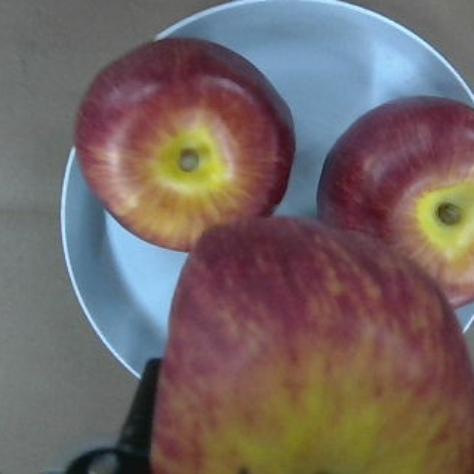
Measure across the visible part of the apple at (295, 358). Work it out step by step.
Physical size ≈ 5.4 cm
Endpoints: (163, 358), (468, 358)
Apparent size = 468 − 163 = 305 px
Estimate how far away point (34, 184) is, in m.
0.297
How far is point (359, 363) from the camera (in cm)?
10.9
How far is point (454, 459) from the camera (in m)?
0.111
